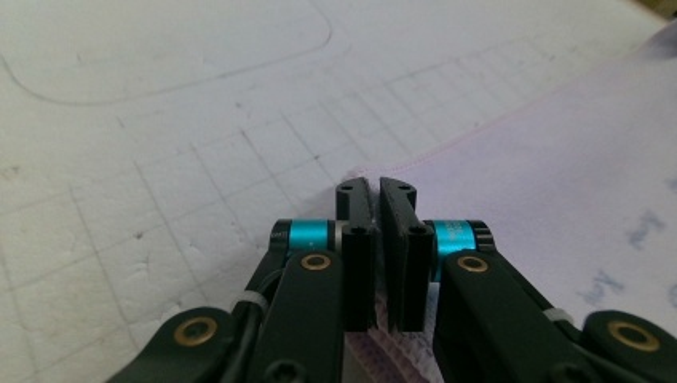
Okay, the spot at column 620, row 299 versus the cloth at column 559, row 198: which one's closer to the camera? The spot at column 620, row 299.
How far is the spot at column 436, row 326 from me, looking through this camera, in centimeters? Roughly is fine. 8 cm.
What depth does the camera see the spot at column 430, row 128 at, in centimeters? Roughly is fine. 17 cm.
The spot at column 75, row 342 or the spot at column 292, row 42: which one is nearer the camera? The spot at column 75, row 342.
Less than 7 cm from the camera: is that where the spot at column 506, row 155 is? No.
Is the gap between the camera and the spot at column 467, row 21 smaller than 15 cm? No.
